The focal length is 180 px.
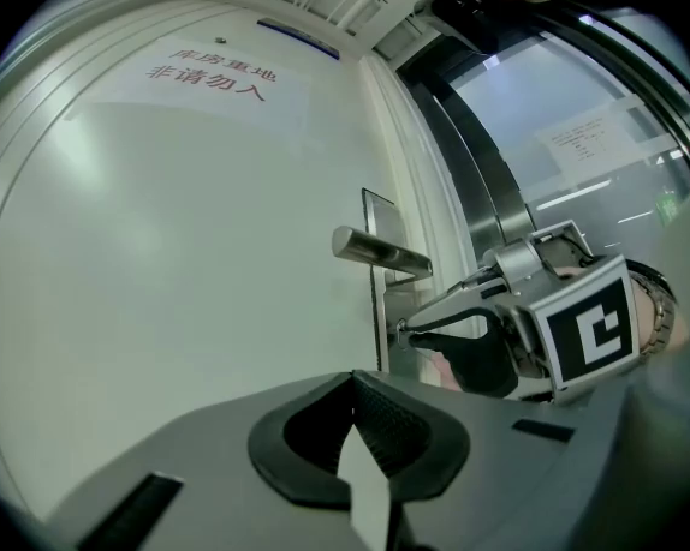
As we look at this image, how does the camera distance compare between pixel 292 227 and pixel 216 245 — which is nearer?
pixel 216 245

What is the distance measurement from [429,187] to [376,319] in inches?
10.73

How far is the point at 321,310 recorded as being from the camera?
169mm

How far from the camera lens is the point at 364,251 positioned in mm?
129

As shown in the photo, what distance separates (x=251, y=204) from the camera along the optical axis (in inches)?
6.02

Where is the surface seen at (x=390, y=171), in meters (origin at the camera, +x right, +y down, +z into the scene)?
(0.084, -0.198, 0.313)

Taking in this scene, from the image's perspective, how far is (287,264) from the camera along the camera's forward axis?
0.160 m

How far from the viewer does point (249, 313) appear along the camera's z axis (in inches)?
5.17

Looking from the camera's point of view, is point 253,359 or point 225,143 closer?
point 253,359

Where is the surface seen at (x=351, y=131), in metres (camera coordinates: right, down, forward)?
(0.011, -0.259, 0.279)

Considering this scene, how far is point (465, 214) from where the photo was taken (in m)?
0.475

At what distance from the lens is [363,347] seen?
18.5 cm

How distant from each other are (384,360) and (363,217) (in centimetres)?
18.1

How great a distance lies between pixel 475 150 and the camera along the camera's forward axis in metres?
0.533

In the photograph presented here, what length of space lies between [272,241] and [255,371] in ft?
0.361

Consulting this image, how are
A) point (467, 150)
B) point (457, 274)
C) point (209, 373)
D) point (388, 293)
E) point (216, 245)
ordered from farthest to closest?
1. point (467, 150)
2. point (457, 274)
3. point (388, 293)
4. point (216, 245)
5. point (209, 373)

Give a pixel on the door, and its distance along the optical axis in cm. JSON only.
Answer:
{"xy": [180, 280], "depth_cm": 10.7}

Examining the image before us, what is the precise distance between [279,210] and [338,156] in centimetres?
14.1
